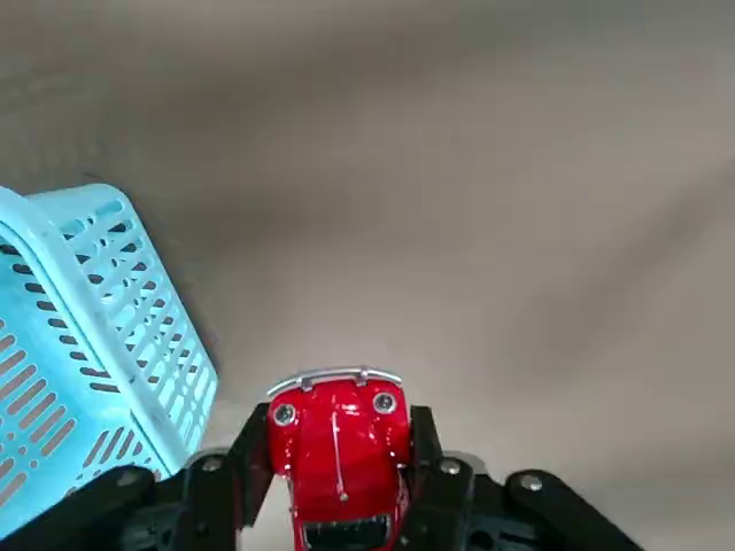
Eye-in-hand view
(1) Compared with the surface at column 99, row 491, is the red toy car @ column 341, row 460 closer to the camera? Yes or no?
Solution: No.
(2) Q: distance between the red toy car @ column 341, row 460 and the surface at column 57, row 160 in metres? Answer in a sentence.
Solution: It's about 0.423 metres.
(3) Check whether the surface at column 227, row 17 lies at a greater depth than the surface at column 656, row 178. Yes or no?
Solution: No.
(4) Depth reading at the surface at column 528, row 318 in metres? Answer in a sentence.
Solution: I'd say 0.491 metres.
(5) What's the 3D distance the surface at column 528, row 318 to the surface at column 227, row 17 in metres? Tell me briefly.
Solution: approx 0.411 metres
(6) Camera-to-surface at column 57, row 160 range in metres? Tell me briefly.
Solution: Depth: 0.404 metres.
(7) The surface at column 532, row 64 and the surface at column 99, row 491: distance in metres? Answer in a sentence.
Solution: That's roughly 0.429 metres.
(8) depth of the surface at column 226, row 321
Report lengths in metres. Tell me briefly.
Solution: 0.477 metres.
